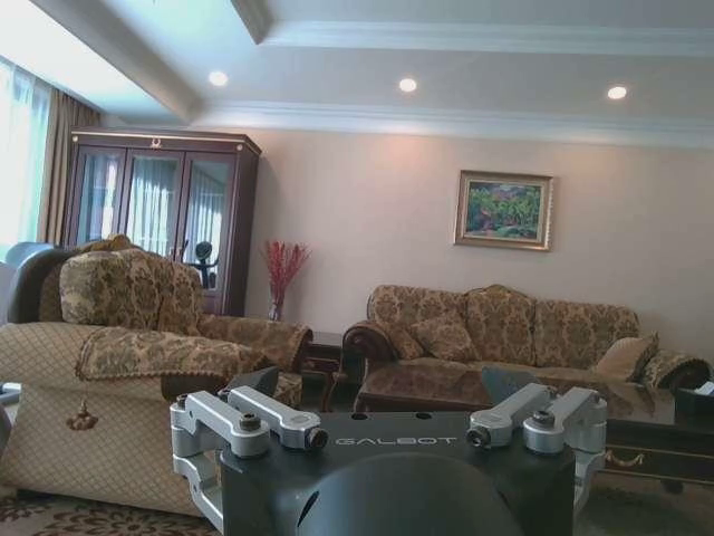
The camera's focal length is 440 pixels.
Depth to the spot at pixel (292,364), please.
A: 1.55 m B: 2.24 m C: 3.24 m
B
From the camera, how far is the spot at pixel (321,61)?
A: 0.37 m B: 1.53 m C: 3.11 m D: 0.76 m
C
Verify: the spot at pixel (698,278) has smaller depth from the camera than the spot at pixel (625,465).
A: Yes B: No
B
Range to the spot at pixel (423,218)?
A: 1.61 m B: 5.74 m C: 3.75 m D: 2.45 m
C
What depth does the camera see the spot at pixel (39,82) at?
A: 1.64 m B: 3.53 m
B
